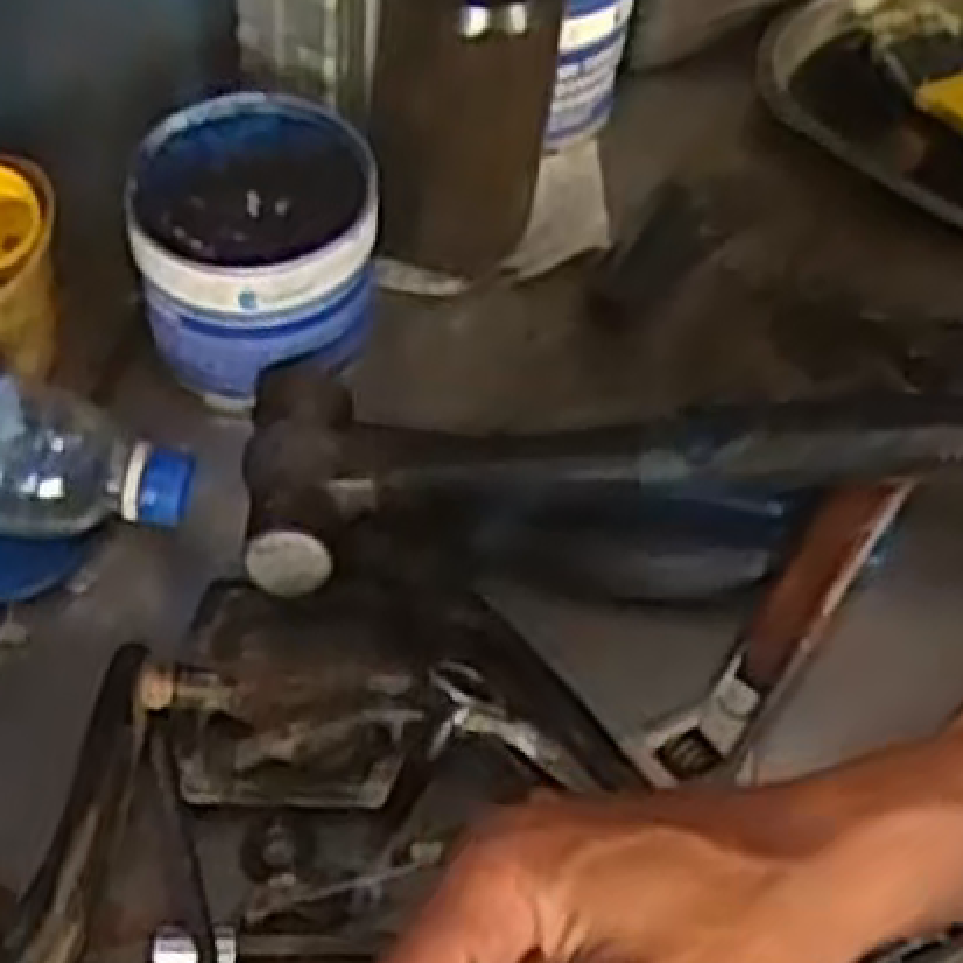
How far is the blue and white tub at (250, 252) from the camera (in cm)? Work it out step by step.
Edge pixels: (242, 91), (242, 412)
Real size: about 13.7 cm
Size in pixels = 412 - 91 = 321 px
Focal length: about 1700 px
Distance from the camera = focal length * real size / size in pixels = 1700 * 13.7 / 321 = 72.6 cm
